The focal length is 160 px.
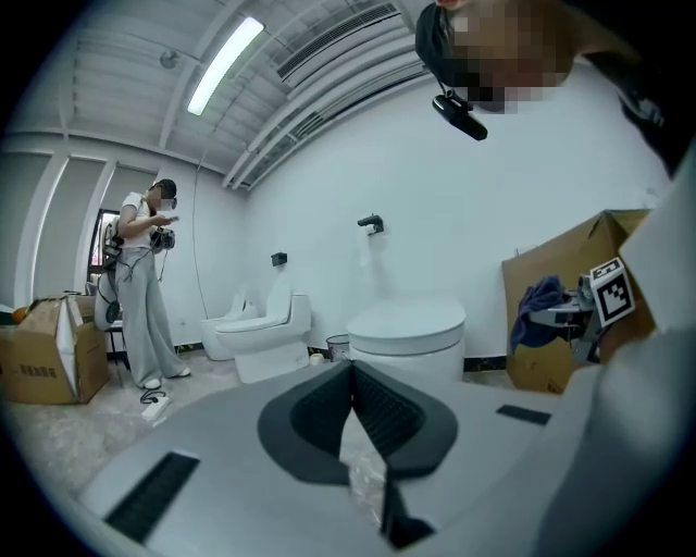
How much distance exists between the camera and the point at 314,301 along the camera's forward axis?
149.6 centimetres

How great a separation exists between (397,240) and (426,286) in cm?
37.3

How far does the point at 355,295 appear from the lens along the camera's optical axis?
127.7 cm

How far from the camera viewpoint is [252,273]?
2.13 meters

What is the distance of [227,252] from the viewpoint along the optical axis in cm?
208.3

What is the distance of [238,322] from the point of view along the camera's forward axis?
1101 mm

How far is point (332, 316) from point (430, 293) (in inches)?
31.75

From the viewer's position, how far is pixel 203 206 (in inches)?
71.30

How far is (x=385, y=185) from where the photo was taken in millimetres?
1161

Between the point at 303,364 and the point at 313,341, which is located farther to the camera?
the point at 313,341

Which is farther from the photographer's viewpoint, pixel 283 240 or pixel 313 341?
pixel 283 240

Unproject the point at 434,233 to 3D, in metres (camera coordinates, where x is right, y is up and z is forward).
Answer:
(0.551, 0.304, 0.983)

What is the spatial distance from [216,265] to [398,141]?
102.04 inches

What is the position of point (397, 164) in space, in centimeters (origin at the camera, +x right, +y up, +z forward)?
(37.2, 90.3, 110.8)

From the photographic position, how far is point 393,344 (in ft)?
1.01

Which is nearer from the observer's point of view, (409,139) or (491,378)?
(491,378)

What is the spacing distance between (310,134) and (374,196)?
126.1 centimetres

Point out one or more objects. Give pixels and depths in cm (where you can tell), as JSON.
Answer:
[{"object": "toilet", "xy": [405, 332], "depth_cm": 32.0}, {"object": "standing person", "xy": [143, 294]}]
